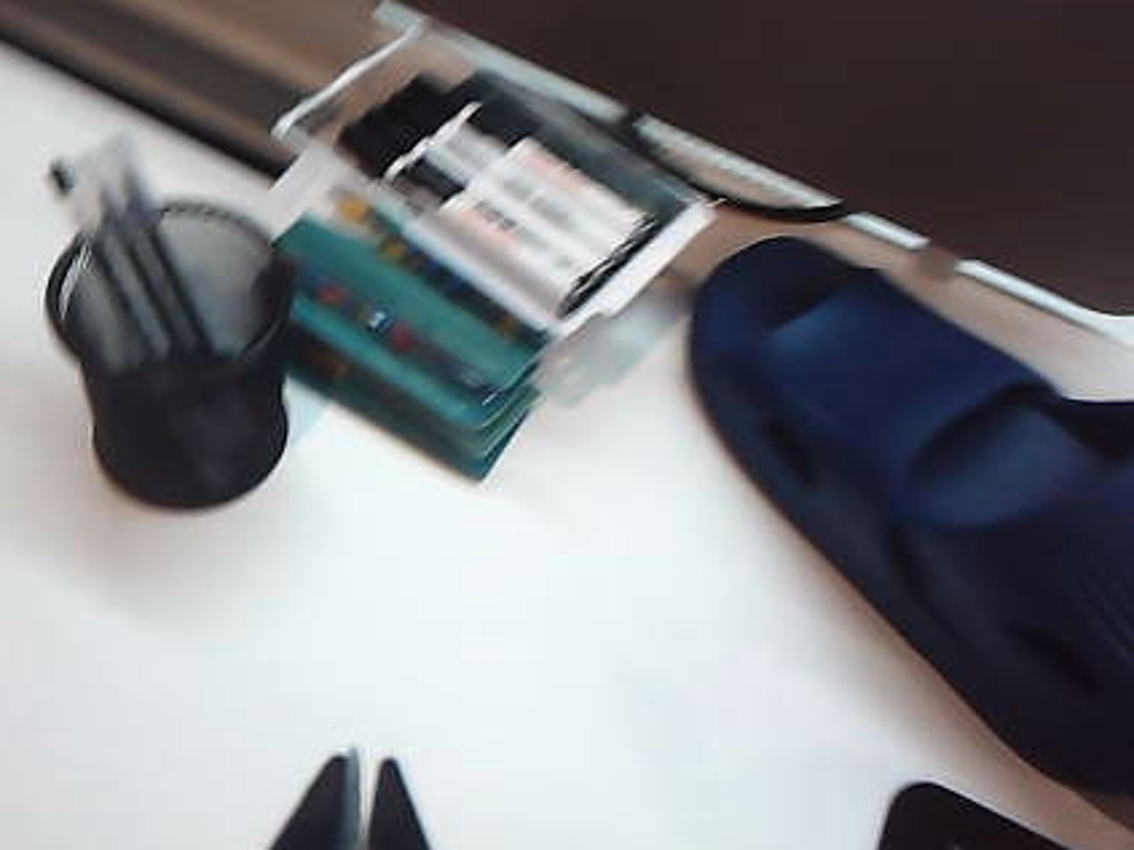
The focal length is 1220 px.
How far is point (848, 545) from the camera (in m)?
0.505
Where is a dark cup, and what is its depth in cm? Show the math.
Position in the image: (189, 425)
Edge pixels: (88, 390), (285, 322)
Size in pixels = √((285 − 88)² + (390 − 322)²) = 208 px
Actual size ≈ 7.8 cm
Depth = focal length × actual size / size in pixels = 1220 × 7.8 / 208 = 45.8 cm
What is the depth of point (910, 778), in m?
0.472
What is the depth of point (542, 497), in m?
0.532
